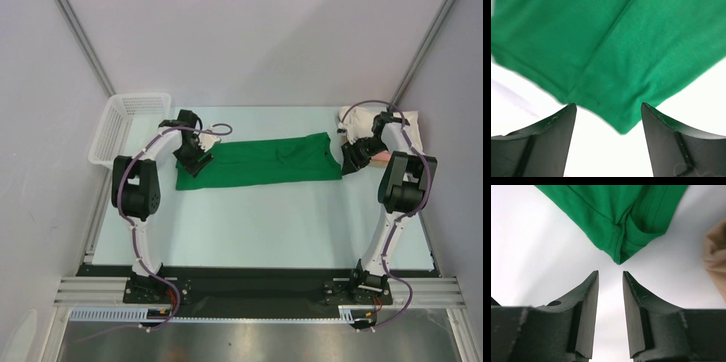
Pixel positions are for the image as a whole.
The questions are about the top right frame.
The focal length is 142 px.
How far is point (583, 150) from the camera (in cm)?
27.8
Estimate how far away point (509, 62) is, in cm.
16.1
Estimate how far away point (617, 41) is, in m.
0.138
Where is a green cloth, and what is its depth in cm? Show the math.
Location: (637, 55)
Opposite edges: (504, 67), (710, 67)
Span in pixels = 710 - 504 = 206 px
Real span ≈ 22.6 cm
Distance from the camera = focal length * real span / span in pixels = 142 * 22.6 / 206 = 15.6 cm
